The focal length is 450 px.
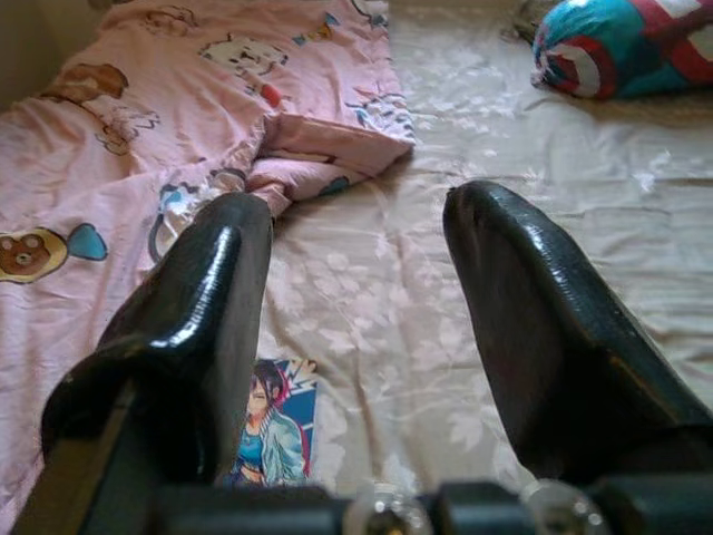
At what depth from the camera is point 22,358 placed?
0.407 m

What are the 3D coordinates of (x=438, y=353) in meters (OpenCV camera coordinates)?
(0.092, 0.099, 0.480)

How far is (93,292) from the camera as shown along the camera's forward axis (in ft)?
1.518

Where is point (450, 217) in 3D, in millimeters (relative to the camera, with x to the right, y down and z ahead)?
(21, -9, 96)

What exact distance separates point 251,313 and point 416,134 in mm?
780

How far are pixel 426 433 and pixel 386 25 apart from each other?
1016mm

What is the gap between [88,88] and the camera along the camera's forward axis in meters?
0.817

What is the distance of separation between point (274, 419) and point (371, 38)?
3.124 feet

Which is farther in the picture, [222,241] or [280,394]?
[280,394]

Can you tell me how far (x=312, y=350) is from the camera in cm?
47.2

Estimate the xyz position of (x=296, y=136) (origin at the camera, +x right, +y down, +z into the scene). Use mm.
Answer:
(-82, -183, 653)

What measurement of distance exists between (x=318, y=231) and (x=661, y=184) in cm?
57.6

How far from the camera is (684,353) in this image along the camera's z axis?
1.613 feet

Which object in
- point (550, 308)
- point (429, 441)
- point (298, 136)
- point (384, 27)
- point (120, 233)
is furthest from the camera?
point (384, 27)

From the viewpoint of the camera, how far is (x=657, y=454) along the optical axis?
0.060 m

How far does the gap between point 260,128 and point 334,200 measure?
14.5 centimetres

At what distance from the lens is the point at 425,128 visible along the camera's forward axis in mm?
825

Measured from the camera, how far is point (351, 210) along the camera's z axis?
2.129 ft

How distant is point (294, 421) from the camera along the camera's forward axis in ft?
1.335

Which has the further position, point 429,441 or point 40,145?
point 40,145

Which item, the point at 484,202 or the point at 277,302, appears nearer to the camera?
the point at 484,202

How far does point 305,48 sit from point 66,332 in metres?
0.825

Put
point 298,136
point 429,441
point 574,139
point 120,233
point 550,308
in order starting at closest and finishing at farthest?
1. point 550,308
2. point 429,441
3. point 120,233
4. point 298,136
5. point 574,139
